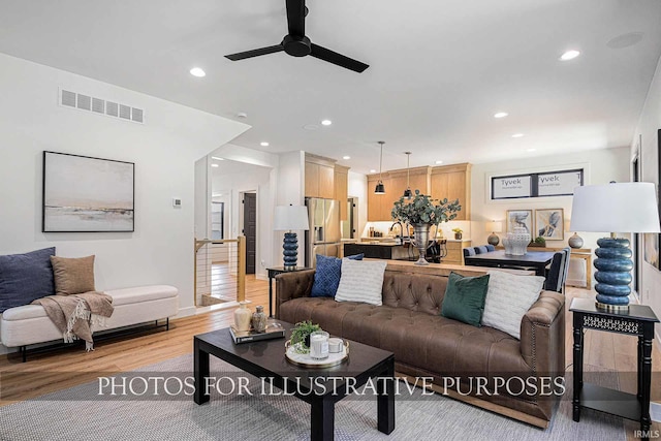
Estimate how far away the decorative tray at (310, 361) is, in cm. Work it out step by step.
Endpoints: (285, 356), (349, 350)
True size ≈ 36.2 cm
Apparent size = √((349 − 285)² + (356 − 350)²) = 64 px
Focal length ≈ 350 px
Distance = focal length × true size / apparent size = 350 × 36.2 / 64 = 198.0 cm
